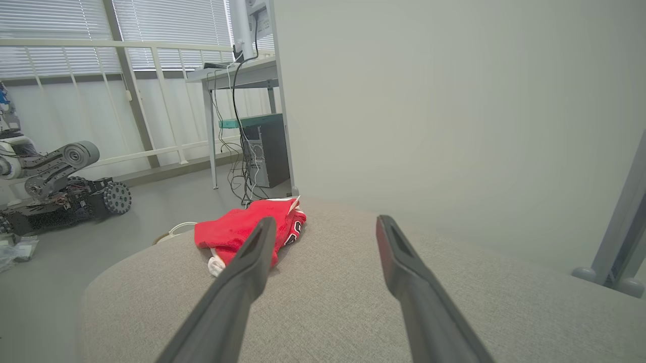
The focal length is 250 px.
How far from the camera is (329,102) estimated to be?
0.836m

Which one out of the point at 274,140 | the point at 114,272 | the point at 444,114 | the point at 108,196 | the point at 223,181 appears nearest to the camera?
the point at 114,272

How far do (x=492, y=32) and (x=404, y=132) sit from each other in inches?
10.95

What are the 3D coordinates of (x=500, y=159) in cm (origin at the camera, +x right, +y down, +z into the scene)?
(40.1, -9.4, 55.6)

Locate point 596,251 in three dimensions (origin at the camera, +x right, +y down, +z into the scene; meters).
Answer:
(0.561, 0.104, 0.487)

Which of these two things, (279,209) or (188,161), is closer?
(279,209)

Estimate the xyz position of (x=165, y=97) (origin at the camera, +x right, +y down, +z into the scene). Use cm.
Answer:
(-132.4, -86.6, 206.1)

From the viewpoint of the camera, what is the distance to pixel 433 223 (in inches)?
28.16

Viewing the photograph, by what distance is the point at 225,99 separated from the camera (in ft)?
7.421

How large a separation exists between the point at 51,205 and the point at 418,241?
6.342 feet

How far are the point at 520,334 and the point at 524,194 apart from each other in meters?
0.433

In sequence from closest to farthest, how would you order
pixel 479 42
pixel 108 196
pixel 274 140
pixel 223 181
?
pixel 479 42
pixel 108 196
pixel 274 140
pixel 223 181

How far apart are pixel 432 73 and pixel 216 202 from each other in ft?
4.984

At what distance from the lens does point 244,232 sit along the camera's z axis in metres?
0.372

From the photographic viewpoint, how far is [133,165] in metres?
2.001

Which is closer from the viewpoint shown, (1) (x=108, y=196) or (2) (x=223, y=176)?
(1) (x=108, y=196)

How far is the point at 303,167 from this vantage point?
3.396 feet

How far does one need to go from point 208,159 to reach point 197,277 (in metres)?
2.265

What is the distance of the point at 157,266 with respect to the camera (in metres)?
0.407

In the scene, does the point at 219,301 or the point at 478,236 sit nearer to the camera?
the point at 219,301

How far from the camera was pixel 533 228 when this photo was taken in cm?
55.4

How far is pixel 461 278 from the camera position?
1.031 ft

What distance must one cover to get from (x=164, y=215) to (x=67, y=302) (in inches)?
28.06
